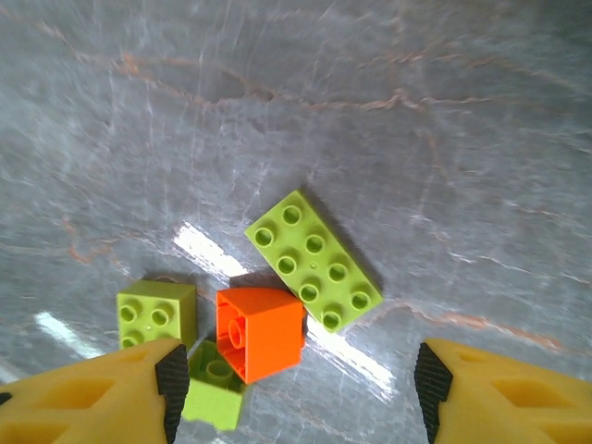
> relative to the long lime lego seen at (x=314, y=260), is the orange lego seen at (x=260, y=334) down or up in the photo
Down.
> width of the orange lego seen at (x=260, y=334) less than 3 inches?
Yep.
